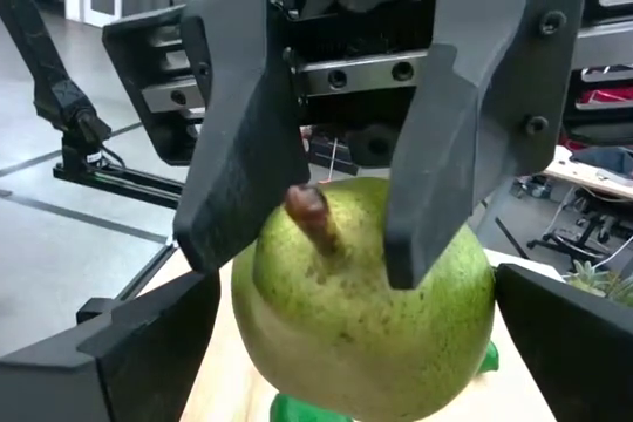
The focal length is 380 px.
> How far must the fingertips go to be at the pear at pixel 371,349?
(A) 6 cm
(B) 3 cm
B
